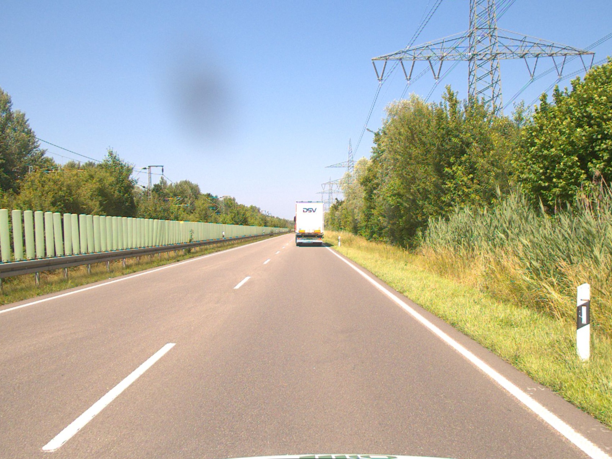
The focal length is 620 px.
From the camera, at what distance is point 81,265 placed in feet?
61.7

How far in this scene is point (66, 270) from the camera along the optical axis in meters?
18.5

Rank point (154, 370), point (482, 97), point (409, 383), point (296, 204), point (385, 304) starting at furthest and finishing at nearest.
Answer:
point (296, 204)
point (482, 97)
point (385, 304)
point (154, 370)
point (409, 383)

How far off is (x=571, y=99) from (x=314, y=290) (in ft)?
31.0

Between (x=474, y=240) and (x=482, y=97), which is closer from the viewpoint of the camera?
(x=474, y=240)

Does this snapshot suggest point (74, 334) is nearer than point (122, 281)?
Yes

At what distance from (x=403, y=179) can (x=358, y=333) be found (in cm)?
3389

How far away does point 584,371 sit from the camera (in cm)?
625

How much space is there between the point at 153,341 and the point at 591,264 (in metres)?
6.96

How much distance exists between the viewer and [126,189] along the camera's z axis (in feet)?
115

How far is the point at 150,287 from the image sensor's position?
16.7 m

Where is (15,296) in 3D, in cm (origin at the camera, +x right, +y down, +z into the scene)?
(-635, 139, 1361)

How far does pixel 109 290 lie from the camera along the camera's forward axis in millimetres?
15769

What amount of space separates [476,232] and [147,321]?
1045cm

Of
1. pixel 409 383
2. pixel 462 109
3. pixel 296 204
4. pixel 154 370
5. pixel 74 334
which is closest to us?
pixel 409 383

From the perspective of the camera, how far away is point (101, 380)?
628 cm

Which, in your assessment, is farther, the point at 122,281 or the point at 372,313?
the point at 122,281

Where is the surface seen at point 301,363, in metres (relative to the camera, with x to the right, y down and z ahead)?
(-0.05, 1.46, 7.05)

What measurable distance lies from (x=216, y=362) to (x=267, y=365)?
594 millimetres

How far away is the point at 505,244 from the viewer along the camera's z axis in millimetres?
14416

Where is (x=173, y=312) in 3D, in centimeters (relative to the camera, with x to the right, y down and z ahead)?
(-241, 144, 1125)

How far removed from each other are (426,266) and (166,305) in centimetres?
1204

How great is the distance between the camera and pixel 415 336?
8.81m
